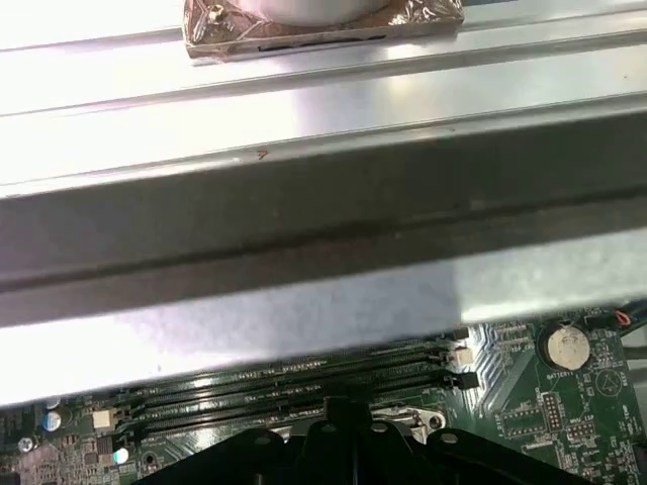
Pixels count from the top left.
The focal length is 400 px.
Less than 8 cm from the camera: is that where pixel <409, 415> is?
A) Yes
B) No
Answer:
B) No
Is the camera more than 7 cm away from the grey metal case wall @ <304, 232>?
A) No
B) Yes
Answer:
A) No
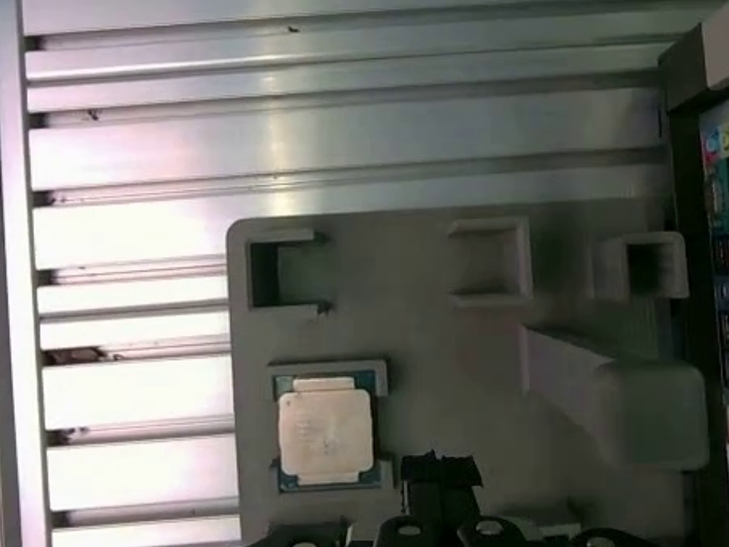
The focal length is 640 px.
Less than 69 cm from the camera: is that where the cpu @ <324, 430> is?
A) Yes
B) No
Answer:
A) Yes
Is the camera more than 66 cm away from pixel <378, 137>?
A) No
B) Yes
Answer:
A) No
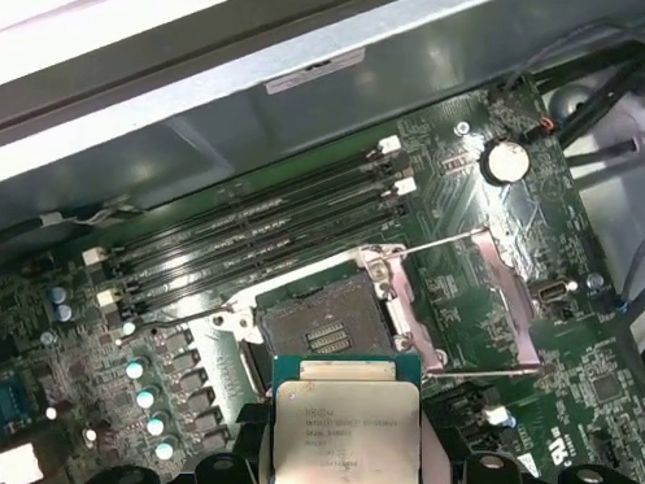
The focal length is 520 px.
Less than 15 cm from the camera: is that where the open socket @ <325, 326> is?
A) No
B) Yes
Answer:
A) No
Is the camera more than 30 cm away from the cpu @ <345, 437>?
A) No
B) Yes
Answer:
A) No
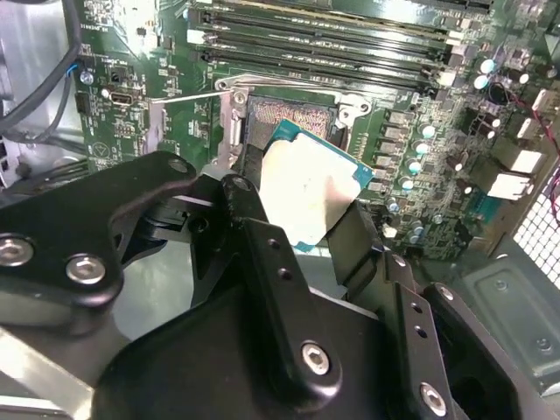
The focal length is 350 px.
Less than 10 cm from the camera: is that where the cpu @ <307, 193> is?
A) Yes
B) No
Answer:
B) No
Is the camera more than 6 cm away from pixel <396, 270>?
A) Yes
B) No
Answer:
A) Yes
